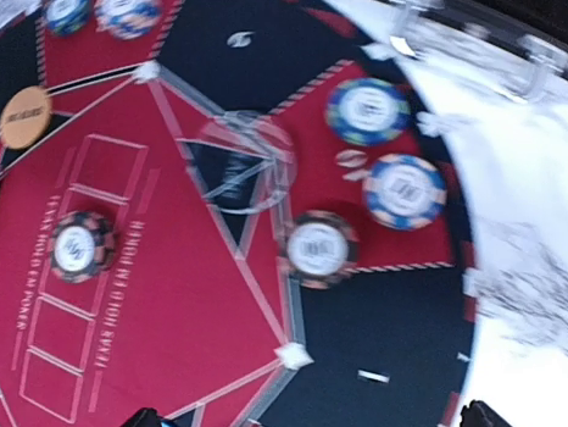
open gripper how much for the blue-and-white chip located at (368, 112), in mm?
47
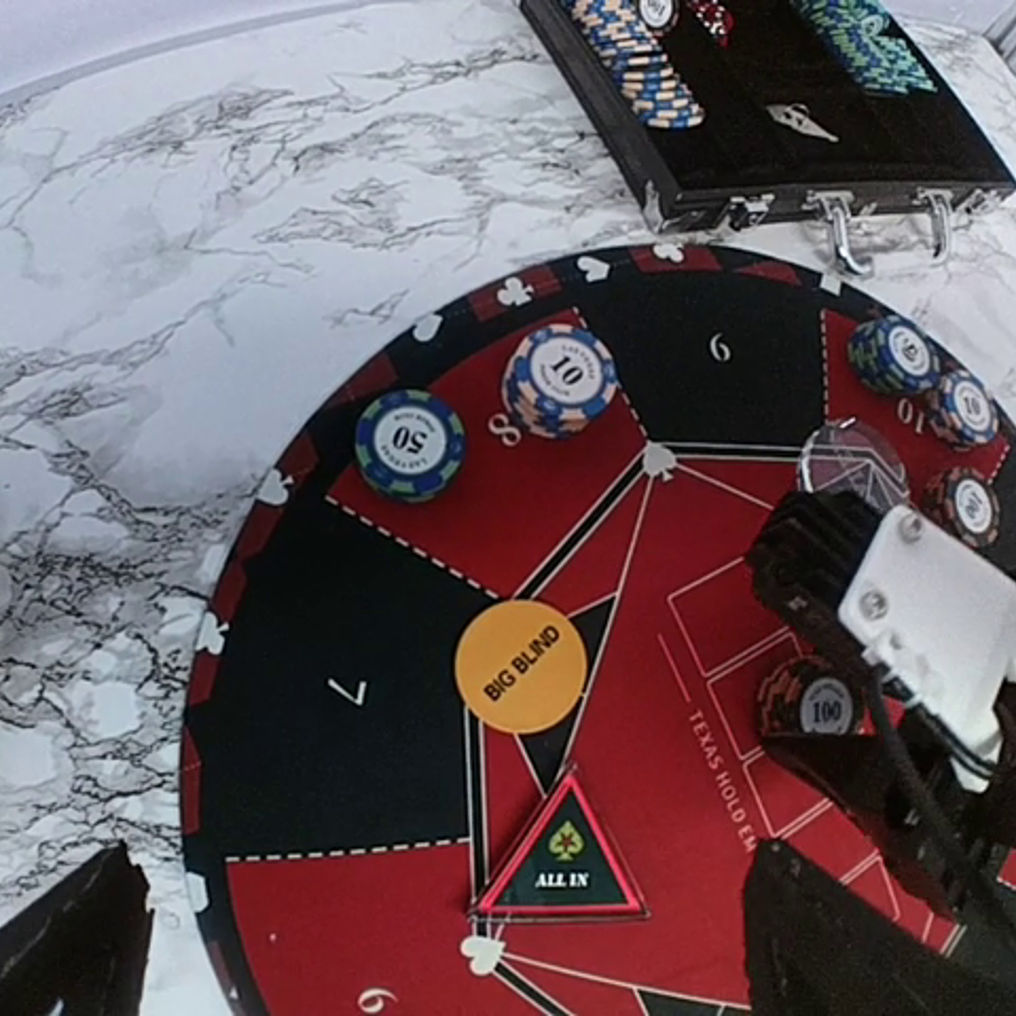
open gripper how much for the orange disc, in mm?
49
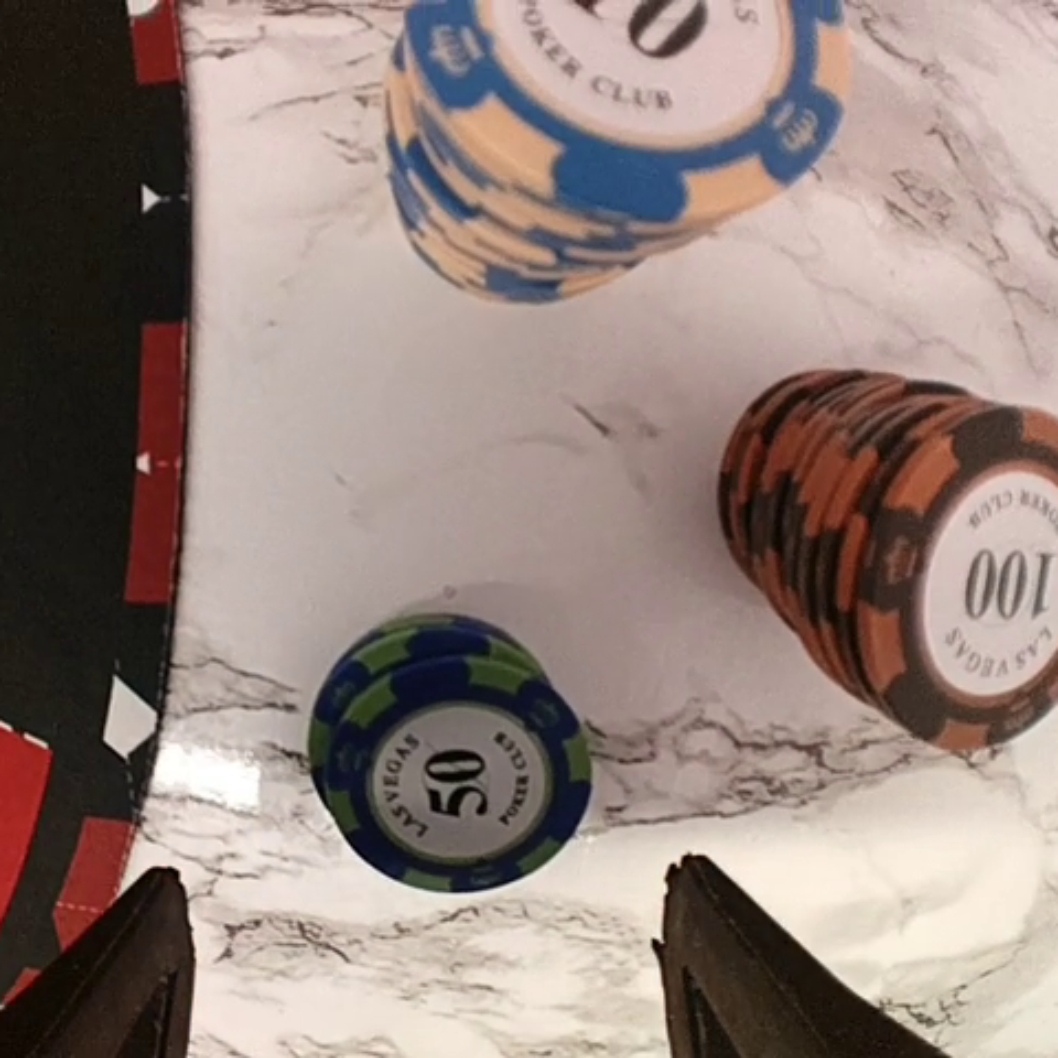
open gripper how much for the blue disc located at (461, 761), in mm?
39
